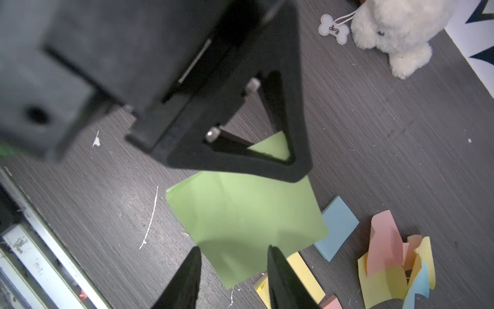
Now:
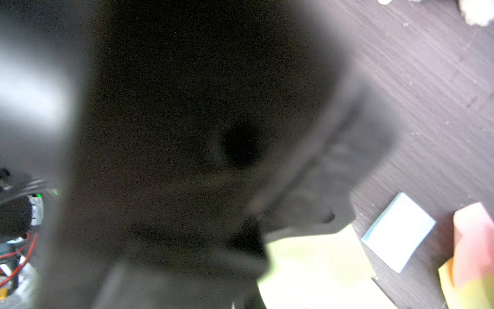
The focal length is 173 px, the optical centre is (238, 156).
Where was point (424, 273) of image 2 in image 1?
[347, 263]
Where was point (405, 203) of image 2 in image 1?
[339, 204]
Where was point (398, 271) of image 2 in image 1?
[329, 260]
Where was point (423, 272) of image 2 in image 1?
[347, 262]
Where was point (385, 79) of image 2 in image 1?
[336, 103]
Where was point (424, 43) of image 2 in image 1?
[365, 82]
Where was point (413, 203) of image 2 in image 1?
[345, 205]
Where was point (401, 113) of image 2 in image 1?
[344, 132]
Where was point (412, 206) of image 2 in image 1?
[344, 207]
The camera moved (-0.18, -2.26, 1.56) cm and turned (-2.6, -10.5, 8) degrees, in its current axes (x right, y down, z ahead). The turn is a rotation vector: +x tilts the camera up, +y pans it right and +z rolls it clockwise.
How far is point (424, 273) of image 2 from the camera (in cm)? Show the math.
In image 1: (347, 263)
Lens distortion: small, but non-square pixels can throw off triangulation
Estimated depth ≈ 21.5 cm
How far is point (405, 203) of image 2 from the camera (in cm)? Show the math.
In image 1: (339, 204)
Lens distortion: small
Without the rotation = (339, 204) rotated by (2.6, 10.5, -8) degrees = (392, 183)
Shift in y = 183 - 203 = -20 px
Pixels from centre = 183 - 156 = 27 px
Depth = (focal length · move down - pixels from centre · move ahead) / shift = (173 · (-2.26) - 27 · 1.56) / (-20) = (-390.98 - 42.12) / (-20) = -433.1 / (-20) = 21.7 cm
